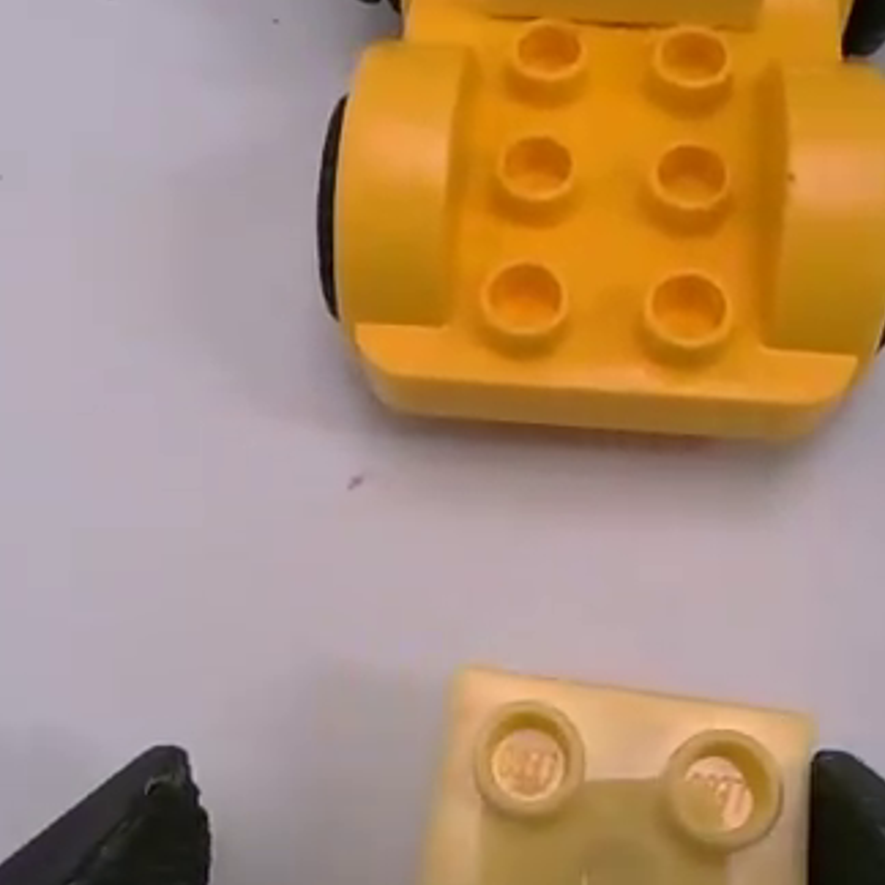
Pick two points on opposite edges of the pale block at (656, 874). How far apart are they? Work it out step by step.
True span ≈ 3.2 cm
Opposite edges: (422, 867), (807, 880)
Apparent span = √((807 − 422)² + (880 − 867)²) = 385 px
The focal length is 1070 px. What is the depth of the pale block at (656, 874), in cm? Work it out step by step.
Distance = focal length × true span ÷ apparent span = 1070 × 3.2 ÷ 385 = 8.9 cm
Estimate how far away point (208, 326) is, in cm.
13.6
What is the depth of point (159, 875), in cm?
8.3
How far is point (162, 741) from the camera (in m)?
0.12
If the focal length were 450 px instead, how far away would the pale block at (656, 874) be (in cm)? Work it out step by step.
Distance = focal length × true span ÷ apparent span = 450 × 3.2 ÷ 385 = 3.7 cm
